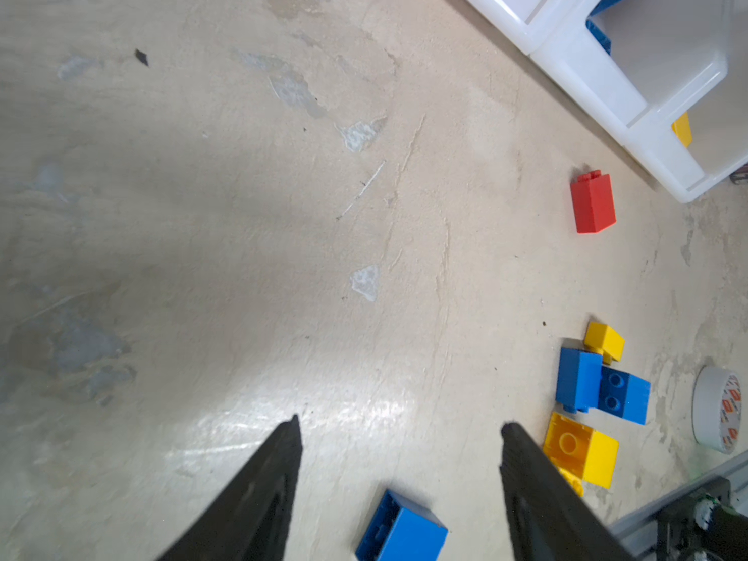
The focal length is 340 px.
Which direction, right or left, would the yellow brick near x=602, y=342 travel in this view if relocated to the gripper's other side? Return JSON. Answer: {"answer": "left"}
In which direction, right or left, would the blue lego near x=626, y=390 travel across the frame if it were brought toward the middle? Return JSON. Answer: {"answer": "left"}
